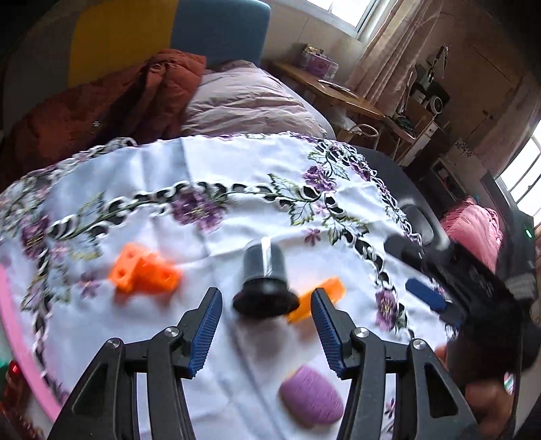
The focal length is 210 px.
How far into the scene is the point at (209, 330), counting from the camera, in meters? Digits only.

0.083

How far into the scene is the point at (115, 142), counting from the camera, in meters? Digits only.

0.253

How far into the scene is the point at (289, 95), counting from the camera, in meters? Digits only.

0.475

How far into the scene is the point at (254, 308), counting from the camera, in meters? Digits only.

0.170

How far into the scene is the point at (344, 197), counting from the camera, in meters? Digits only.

0.337

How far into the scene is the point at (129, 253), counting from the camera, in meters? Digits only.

0.161

